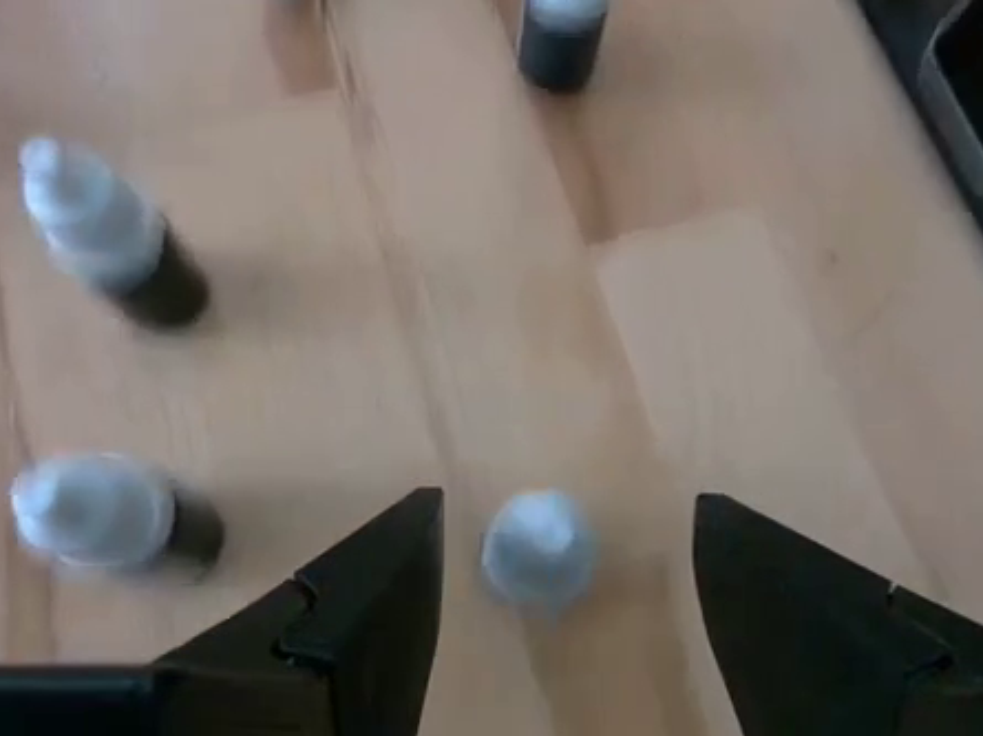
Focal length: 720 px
Q: Would the small bottle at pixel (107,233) be too wide to fit between fingers spread 0.04 m apart? Write 1 for yes and 0 for no.
A: 0
Q: Move the small bottle, not the camera: which way, horizontally, gets it centred in the image?
A: Right.
